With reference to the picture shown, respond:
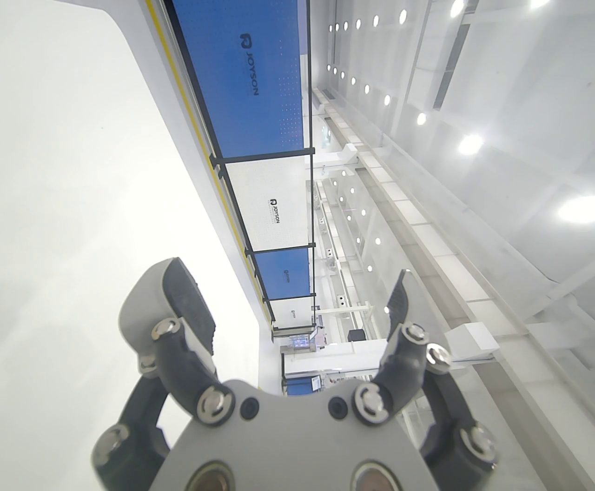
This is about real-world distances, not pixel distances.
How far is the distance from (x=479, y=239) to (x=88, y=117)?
406.0 centimetres

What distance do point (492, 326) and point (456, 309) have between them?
450 mm

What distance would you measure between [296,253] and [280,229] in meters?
0.372

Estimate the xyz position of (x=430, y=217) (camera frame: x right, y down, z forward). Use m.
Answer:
(2.599, -0.526, 3.786)

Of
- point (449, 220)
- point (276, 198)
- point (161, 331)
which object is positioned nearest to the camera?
point (161, 331)

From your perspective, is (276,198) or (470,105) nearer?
(276,198)

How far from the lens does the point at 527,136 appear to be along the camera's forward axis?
2198mm

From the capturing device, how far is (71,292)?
0.583 feet

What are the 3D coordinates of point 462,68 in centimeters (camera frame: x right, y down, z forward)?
(228.1, -234.7, 272.1)

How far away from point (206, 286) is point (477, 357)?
11.783ft

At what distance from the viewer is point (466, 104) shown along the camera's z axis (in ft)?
9.087

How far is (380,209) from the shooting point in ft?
15.585

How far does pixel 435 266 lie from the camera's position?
3.322 m

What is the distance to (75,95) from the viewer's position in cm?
19.2

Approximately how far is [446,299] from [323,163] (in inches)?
152.30

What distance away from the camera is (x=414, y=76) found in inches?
138.75

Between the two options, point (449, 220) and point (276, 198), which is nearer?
point (276, 198)

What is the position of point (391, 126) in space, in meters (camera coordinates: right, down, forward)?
(2.161, -2.526, 4.361)

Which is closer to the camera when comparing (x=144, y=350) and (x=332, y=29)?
(x=144, y=350)

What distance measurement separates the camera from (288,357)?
12.060 feet

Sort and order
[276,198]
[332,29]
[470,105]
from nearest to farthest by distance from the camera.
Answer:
[276,198]
[470,105]
[332,29]

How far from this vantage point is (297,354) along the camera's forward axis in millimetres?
3682

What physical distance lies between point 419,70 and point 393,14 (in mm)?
1388
